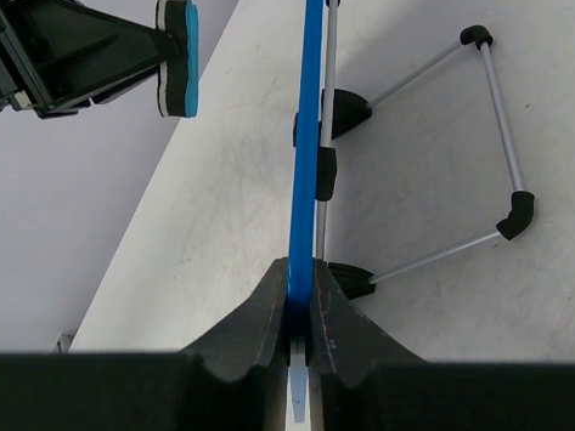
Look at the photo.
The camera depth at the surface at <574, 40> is 10.0 in.
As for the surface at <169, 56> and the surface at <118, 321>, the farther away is the surface at <118, 321>.
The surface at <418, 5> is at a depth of 15.1 in.
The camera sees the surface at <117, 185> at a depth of 31.0 in.
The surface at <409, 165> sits 12.6 in from the camera.
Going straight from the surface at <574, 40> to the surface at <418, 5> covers 6.2 in.
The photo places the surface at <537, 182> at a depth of 9.4 in.
